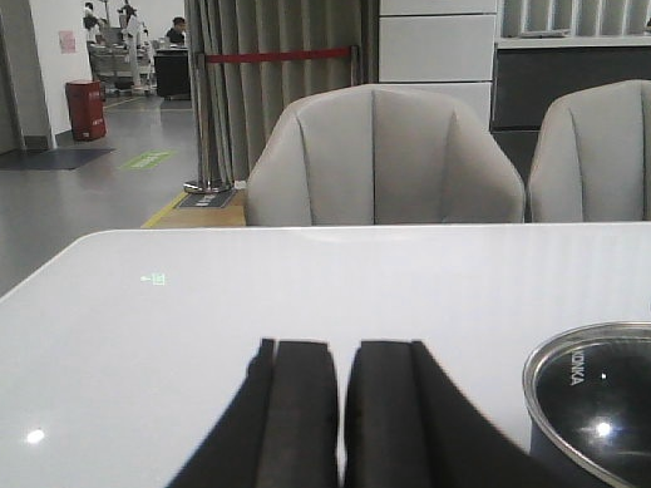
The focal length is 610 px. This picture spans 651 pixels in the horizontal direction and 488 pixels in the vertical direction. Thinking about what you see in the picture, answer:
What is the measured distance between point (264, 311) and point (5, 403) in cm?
23.7

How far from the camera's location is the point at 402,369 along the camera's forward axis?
0.105 m

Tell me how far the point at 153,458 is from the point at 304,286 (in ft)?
0.966

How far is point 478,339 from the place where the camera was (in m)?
0.558

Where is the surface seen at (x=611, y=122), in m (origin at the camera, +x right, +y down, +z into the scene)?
(0.529, -0.225, 1.130)

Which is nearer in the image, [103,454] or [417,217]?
[103,454]

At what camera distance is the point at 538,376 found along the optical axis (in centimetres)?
34.3

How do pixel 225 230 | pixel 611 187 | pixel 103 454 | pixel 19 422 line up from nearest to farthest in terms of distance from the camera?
pixel 103 454 → pixel 19 422 → pixel 225 230 → pixel 611 187

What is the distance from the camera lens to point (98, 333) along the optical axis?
0.589 meters

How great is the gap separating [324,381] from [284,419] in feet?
0.041

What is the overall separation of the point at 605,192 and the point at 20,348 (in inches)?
38.89

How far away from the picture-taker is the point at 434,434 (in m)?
0.085

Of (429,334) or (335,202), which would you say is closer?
(429,334)

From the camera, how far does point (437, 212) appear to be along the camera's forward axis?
1131mm

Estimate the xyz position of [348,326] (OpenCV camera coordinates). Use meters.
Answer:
(0.022, 0.079, 0.587)

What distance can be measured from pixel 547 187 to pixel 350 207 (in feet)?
1.154

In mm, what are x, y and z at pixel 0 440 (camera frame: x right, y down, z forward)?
(-226, 137, 440)

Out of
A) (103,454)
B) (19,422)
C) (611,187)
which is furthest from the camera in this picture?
(611,187)

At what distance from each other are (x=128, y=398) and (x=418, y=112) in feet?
2.682

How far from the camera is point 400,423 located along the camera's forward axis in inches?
3.62

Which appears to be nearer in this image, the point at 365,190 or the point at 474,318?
the point at 474,318

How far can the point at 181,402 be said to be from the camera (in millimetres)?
478

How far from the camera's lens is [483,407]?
45.9 cm
